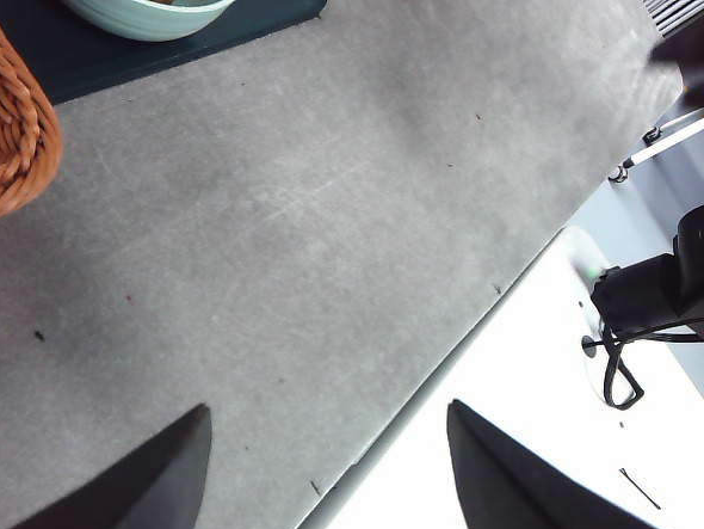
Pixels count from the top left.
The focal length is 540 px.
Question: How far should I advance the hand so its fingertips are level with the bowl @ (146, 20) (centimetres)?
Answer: 20 cm.

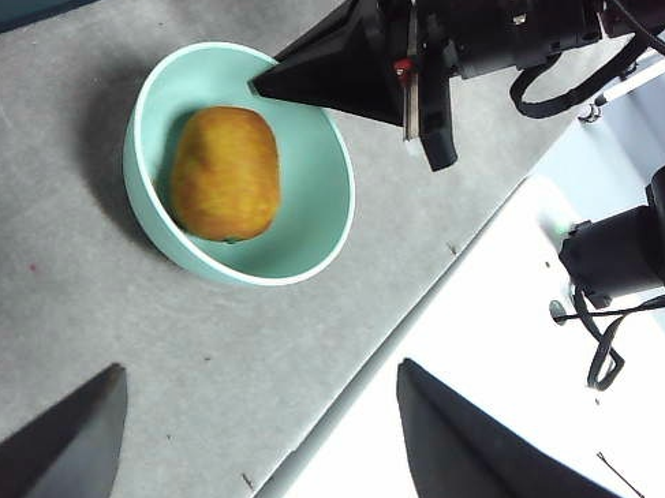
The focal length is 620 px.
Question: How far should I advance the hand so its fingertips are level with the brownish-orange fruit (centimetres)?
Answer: 18 cm.

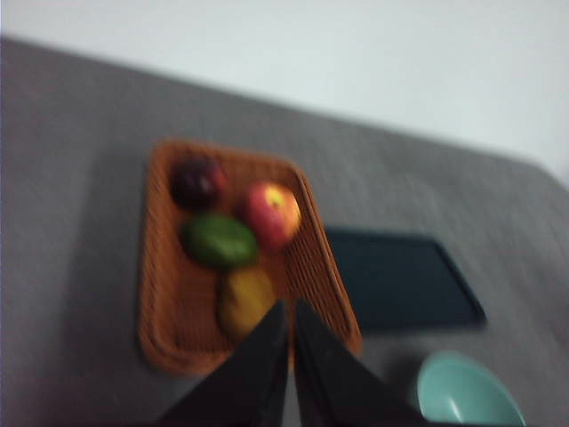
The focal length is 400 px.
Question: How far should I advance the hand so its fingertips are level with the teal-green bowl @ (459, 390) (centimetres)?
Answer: 24 cm.

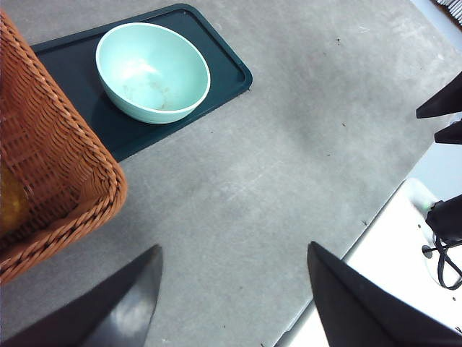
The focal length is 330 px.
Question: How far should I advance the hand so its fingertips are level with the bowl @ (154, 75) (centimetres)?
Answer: 33 cm.

